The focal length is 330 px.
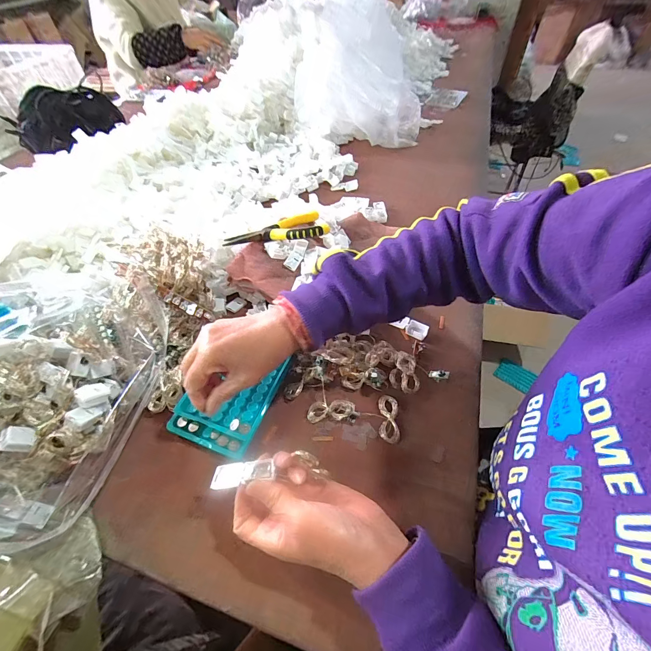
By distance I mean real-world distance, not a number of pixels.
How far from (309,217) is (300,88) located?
16.34 inches

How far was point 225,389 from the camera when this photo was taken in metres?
0.317

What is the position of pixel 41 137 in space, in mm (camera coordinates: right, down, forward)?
(-675, -446, 792)

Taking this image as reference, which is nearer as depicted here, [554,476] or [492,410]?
[554,476]

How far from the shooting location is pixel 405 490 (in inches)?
12.67

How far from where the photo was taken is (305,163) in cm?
73.4

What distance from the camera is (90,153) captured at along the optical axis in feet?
2.160

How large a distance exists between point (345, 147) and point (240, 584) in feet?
2.822

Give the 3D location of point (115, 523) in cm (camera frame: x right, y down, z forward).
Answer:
(-20.1, 19.0, 31.9)

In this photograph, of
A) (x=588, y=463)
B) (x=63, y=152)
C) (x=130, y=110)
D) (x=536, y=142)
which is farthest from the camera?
(x=536, y=142)

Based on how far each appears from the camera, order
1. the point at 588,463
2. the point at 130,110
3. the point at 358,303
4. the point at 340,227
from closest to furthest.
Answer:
the point at 588,463
the point at 358,303
the point at 340,227
the point at 130,110

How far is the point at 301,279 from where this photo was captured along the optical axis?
48.1cm

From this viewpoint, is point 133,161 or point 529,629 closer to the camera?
point 529,629

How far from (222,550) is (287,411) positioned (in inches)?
5.57

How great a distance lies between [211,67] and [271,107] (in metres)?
0.739

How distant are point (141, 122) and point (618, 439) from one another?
0.962m

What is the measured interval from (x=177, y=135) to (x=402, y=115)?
0.534m

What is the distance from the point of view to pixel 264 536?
26.3 centimetres

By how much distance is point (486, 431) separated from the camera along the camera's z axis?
1.840 feet

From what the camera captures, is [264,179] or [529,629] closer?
[529,629]

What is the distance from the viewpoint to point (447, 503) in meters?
0.315

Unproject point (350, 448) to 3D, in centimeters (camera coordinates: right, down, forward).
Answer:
(2.6, 12.9, 35.0)

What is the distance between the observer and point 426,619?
0.710ft
